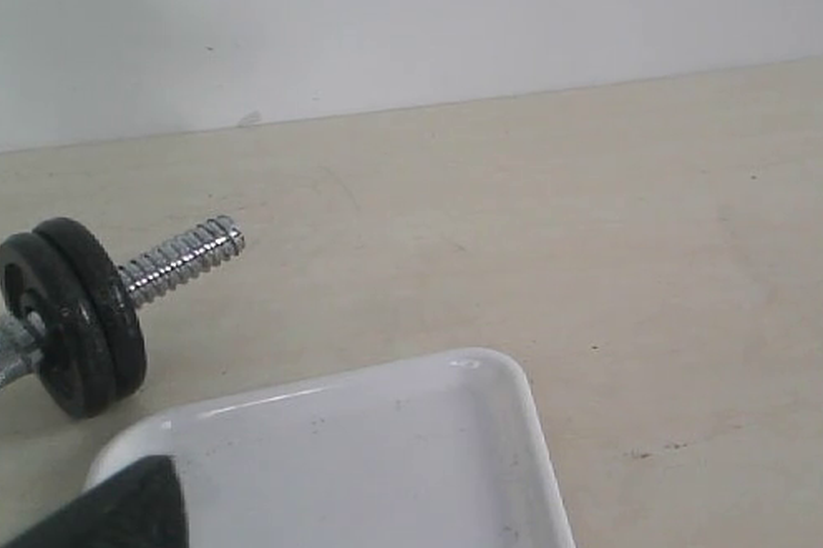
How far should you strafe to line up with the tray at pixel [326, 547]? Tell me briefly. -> Maybe 0.074 m left.
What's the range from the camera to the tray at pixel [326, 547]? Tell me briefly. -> Depth: 0.321 m.
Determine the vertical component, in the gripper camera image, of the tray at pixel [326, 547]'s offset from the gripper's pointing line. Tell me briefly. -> Around 0.139 m down, I think.
